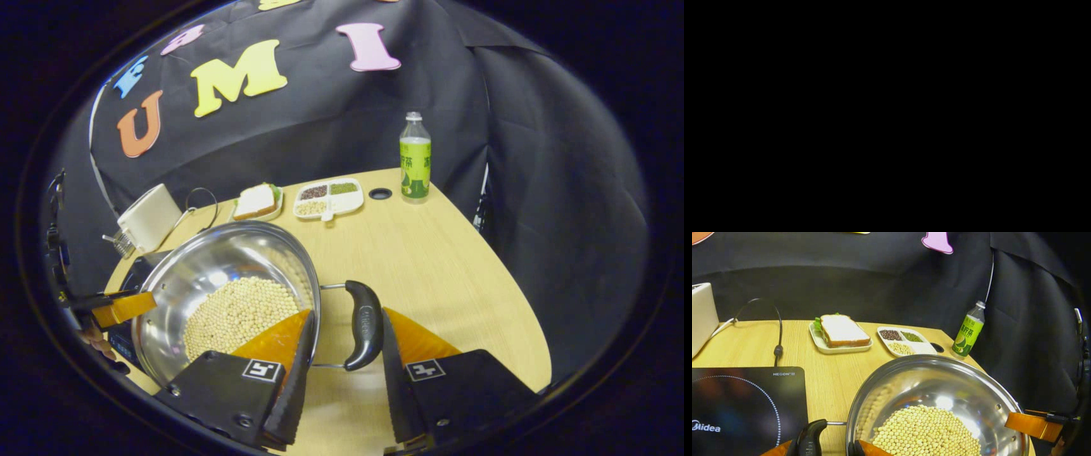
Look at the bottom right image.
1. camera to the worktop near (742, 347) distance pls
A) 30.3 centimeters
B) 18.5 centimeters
A)
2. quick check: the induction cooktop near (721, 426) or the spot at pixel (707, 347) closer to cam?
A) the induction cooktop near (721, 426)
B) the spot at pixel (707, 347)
A)
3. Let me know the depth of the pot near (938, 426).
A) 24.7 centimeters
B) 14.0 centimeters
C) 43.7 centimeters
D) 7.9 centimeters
A)
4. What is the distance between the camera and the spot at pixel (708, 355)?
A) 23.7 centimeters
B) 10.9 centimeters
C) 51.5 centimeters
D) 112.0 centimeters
A)
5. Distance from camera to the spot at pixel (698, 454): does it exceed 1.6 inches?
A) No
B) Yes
B)
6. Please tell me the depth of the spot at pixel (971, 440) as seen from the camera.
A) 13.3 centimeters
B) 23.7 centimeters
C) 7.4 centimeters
B)
